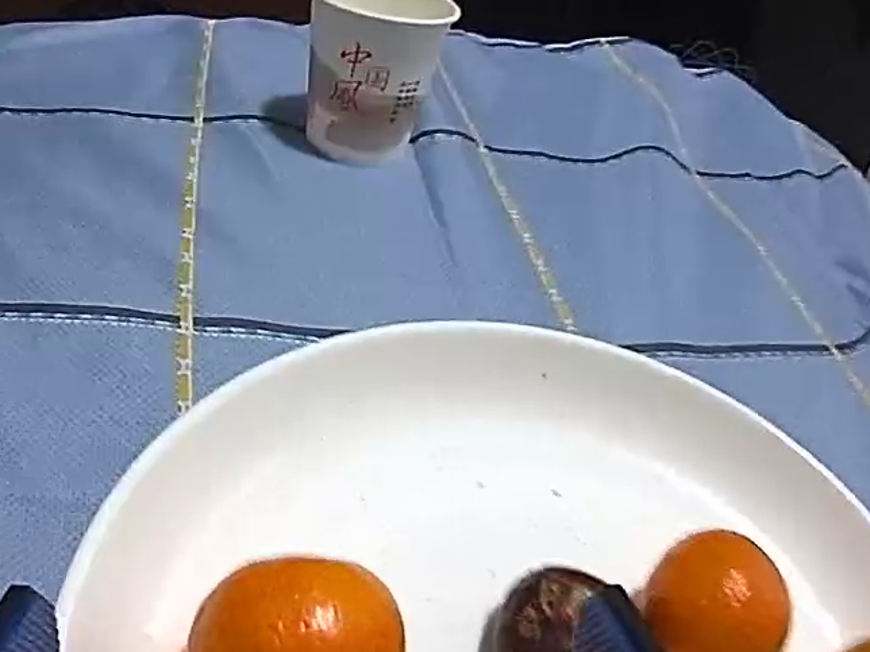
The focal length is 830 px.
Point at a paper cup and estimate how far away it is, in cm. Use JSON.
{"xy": [374, 30], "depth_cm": 34.6}
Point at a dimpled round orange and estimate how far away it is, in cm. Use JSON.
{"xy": [299, 645], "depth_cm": 15.6}
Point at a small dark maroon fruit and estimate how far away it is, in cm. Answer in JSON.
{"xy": [531, 633], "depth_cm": 19.4}
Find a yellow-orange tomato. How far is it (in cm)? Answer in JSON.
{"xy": [712, 604], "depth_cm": 18.8}
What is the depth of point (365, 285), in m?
0.333
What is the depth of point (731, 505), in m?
0.249
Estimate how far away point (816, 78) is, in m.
1.276
